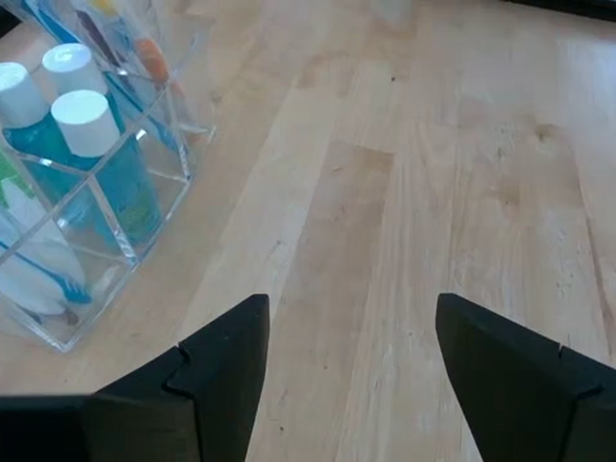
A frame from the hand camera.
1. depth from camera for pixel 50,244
18.4 centimetres
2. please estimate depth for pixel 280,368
21.0 centimetres
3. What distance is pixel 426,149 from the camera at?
31.0 centimetres
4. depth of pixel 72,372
20.2 centimetres
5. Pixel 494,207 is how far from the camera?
28.2 centimetres
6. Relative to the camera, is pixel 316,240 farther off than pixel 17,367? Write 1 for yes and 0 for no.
1
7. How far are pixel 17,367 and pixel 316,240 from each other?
16.9 centimetres
